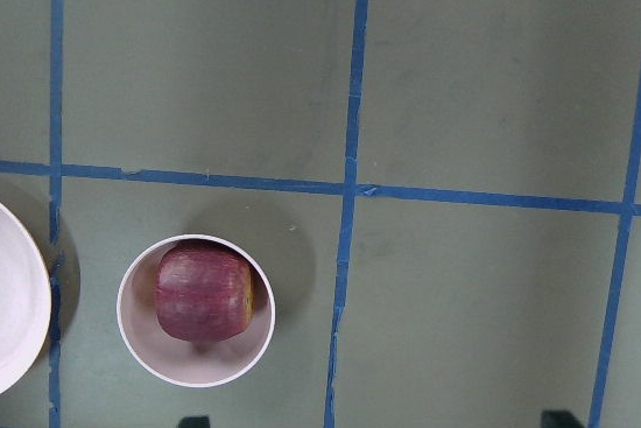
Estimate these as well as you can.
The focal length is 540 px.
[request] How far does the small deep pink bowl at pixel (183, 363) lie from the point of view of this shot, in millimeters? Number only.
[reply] 437
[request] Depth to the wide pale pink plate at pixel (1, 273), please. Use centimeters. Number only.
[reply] 45.3
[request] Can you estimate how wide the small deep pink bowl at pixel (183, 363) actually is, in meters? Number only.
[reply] 0.119
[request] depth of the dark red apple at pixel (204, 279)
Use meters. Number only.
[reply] 0.397
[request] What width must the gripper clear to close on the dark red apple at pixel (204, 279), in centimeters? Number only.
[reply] 7.0
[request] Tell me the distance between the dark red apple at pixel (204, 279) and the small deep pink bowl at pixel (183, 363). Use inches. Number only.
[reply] 3.4
